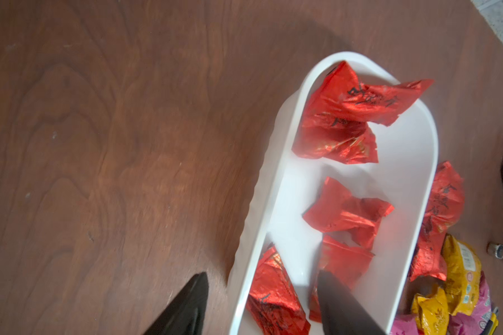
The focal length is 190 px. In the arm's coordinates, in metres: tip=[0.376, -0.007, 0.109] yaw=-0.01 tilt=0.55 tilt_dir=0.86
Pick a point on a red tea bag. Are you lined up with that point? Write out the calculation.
Red tea bag: at (339, 212)
Spot straight below the gripper: (230, 218)
Offset right in the picture ≈ 0.111 m
Offset up in the picture ≈ 0.002 m
Picture right, in the arm's axes = (cos(yaw), sin(yaw)) = (cos(-0.01), sin(-0.01)) = (1.000, -0.010)
Picture up, in the arm's axes = (-sin(yaw), cos(yaw)) = (0.010, 1.000)
Move = offset right × picture right + offset up × picture up = 0.111 × (1.000, -0.010) + 0.002 × (0.010, 1.000) = (0.111, 0.001) m
Goal = tip + move = (0.376, -0.007) + (0.111, 0.001) = (0.487, -0.006) m
Length of the move = √(0.111² + 0.001²) = 0.111 m
Lined up (within 0.02 m)? 0.111 ≥ 0.02, so no
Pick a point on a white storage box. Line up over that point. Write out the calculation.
White storage box: at (397, 180)
Spot straight below the gripper: (230, 218)
Offset right in the picture ≈ 0.182 m
Offset up in the picture ≈ 0.032 m
Picture right, in the arm's axes = (cos(yaw), sin(yaw)) = (cos(-0.01), sin(-0.01)) = (1.000, -0.010)
Picture up, in the arm's axes = (-sin(yaw), cos(yaw)) = (0.010, 1.000)
Move = offset right × picture right + offset up × picture up = 0.182 × (1.000, -0.010) + 0.032 × (0.010, 1.000) = (0.182, 0.030) m
Goal = tip + move = (0.376, -0.007) + (0.182, 0.030) = (0.558, 0.023) m
Length of the move = √(0.182² + 0.030²) = 0.184 m
Already lined up (within 0.02 m)? 0.184 ≥ 0.02, so no
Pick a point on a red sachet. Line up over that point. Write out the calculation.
Red sachet: at (272, 303)
Spot straight below the gripper: (230, 218)
Offset right in the picture ≈ 0.037 m
Offset up in the picture ≈ -0.076 m
Picture right, in the arm's axes = (cos(yaw), sin(yaw)) = (cos(-0.01), sin(-0.01)) = (1.000, -0.010)
Picture up, in the arm's axes = (-sin(yaw), cos(yaw)) = (0.010, 1.000)
Move = offset right × picture right + offset up × picture up = 0.037 × (1.000, -0.010) + (-0.076) × (0.010, 1.000) = (0.036, -0.076) m
Goal = tip + move = (0.376, -0.007) + (0.036, -0.076) = (0.412, -0.083) m
Length of the move = √(0.036² + (-0.076)²) = 0.084 m
Already lined up (within 0.02 m)? 0.084 ≥ 0.02, so no
